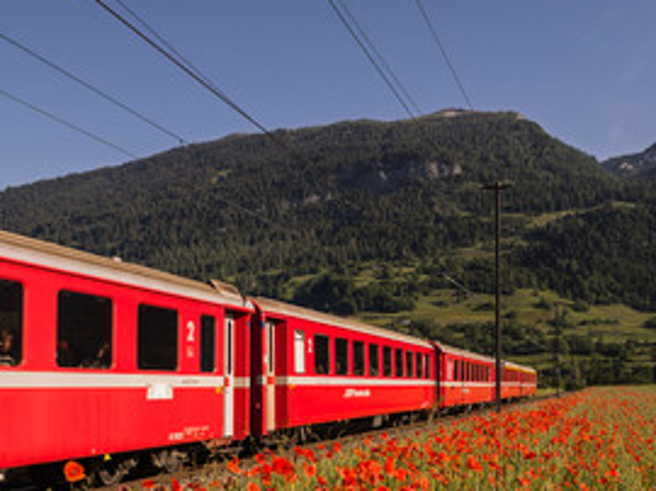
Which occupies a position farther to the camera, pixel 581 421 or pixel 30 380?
pixel 581 421

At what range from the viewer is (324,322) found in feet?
56.7

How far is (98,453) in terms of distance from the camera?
9058 mm

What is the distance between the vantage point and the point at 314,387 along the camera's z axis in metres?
16.6

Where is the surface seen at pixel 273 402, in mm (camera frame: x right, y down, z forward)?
(-1102, 3311, 14707)

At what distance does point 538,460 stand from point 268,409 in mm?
7685

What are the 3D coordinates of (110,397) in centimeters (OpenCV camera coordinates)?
(-277, 201, 939)

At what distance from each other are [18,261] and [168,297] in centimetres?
304

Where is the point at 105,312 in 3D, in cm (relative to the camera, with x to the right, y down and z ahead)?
(-283, 93, 960)

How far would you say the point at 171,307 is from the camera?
36.6 feet

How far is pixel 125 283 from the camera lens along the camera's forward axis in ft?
32.8

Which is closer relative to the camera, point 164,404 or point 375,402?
point 164,404

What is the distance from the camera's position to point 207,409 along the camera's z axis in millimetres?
11928

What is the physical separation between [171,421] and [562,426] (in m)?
6.78

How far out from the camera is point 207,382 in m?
12.0

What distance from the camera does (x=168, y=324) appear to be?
11059 millimetres

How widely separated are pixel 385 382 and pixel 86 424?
47.5ft

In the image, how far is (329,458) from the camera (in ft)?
27.3

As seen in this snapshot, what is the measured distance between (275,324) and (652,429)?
7775 mm

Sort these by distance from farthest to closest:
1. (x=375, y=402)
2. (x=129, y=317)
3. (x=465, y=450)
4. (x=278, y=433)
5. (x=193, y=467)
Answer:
1. (x=375, y=402)
2. (x=278, y=433)
3. (x=193, y=467)
4. (x=129, y=317)
5. (x=465, y=450)

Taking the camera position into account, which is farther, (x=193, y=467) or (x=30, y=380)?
(x=193, y=467)

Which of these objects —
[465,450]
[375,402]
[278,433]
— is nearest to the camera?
[465,450]

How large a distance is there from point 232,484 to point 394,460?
1.51m
